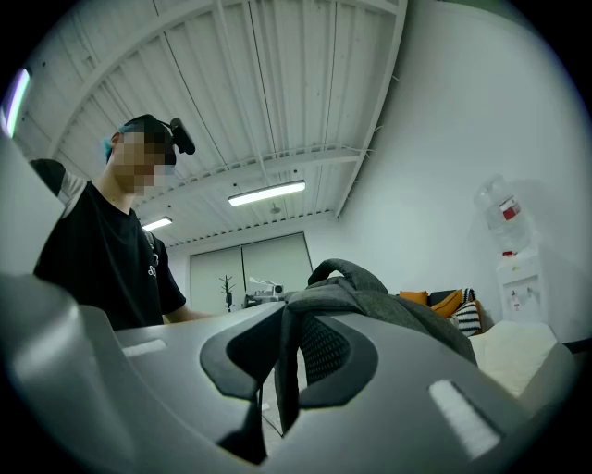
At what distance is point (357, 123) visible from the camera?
152.2 cm

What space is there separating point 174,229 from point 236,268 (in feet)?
6.13

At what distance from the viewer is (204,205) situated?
2.41 meters

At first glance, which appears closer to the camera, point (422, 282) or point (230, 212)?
point (422, 282)

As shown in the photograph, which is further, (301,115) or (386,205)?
(386,205)

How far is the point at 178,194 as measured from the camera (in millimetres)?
1774

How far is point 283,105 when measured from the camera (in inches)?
47.47

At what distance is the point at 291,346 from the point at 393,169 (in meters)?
2.09

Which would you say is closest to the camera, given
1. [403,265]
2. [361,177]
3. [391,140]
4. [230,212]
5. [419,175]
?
[419,175]

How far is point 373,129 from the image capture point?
1435mm

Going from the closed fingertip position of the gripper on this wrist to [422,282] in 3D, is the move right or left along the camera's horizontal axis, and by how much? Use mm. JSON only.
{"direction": "right", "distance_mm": 1542}

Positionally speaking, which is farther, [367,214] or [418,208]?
[367,214]

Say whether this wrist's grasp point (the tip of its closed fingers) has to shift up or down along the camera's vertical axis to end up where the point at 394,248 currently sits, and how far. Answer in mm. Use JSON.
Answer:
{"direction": "down", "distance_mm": 169}

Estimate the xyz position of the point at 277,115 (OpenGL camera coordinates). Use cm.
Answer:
(-21.6, 135.2, -130.8)

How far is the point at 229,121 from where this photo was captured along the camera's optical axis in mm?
1234

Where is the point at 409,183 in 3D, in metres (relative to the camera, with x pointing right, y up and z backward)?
(1.317, 0.578, -1.308)

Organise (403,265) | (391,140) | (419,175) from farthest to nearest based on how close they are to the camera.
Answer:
(403,265)
(391,140)
(419,175)

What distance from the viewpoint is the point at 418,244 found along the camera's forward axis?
1.34 m

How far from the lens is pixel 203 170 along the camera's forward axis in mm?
1719

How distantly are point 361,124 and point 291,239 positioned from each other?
287.8 cm

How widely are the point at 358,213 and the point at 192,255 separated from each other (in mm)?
4601

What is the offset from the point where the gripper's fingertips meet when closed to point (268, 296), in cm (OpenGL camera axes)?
(-5.5, -9.2, -19.3)

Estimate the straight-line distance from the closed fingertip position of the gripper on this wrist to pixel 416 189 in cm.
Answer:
183.3

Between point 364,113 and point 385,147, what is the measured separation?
1.719 ft

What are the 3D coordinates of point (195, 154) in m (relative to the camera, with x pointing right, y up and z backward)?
(-1.315, 1.041, -1.451)

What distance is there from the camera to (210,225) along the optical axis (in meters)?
3.06

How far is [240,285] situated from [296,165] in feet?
9.99
